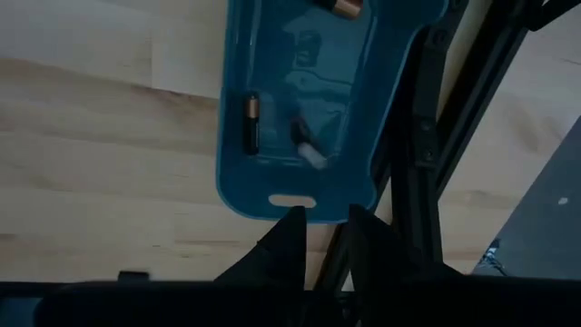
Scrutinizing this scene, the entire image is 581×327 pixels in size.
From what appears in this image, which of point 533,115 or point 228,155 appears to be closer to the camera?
point 228,155

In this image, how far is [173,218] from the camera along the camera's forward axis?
25.3 cm

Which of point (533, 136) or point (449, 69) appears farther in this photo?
point (533, 136)

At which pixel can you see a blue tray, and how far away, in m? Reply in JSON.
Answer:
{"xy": [300, 196], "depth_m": 0.210}

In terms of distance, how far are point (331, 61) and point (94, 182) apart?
0.653ft

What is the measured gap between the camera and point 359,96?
0.211m

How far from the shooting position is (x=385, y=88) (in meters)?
0.185

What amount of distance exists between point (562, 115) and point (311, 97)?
0.221 m

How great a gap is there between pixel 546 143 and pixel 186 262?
1.138 ft

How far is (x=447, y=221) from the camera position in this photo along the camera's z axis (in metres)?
0.294

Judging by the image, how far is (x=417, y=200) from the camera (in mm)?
176

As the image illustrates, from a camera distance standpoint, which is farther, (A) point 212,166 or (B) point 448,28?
(A) point 212,166

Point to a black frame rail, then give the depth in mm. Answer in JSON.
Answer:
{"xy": [418, 136], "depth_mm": 180}

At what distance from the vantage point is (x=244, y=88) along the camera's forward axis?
201 millimetres

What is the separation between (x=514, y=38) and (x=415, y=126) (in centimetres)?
10.1

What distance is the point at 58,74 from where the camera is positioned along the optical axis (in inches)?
7.33

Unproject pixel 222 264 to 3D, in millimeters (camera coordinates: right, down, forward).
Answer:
(-69, 96, 287)

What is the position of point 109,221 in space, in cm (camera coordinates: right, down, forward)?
(-15.4, 4.6, 24.5)

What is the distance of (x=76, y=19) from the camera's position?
0.173 m
